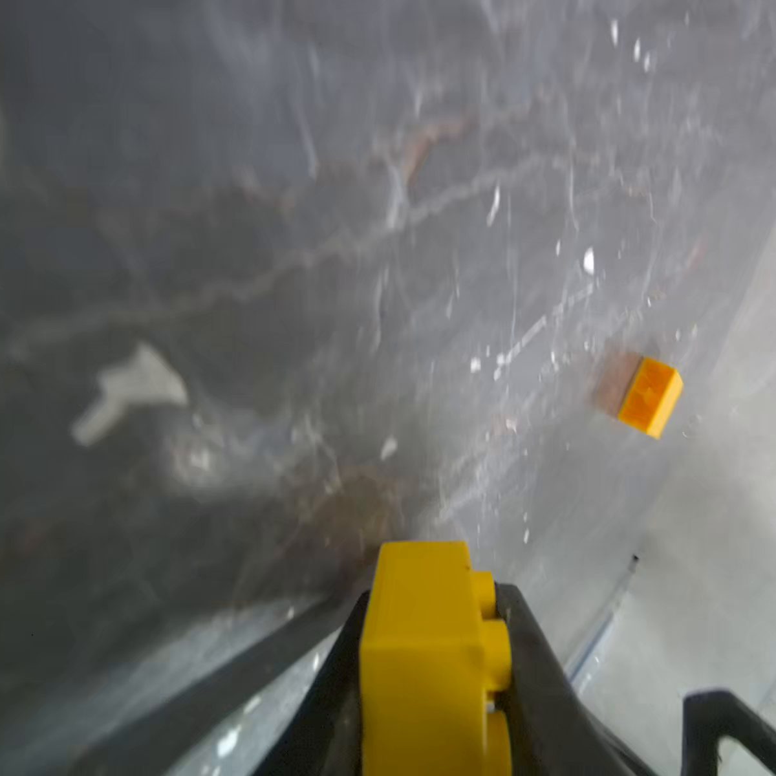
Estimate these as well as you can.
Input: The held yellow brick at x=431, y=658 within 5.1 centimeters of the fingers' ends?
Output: yes
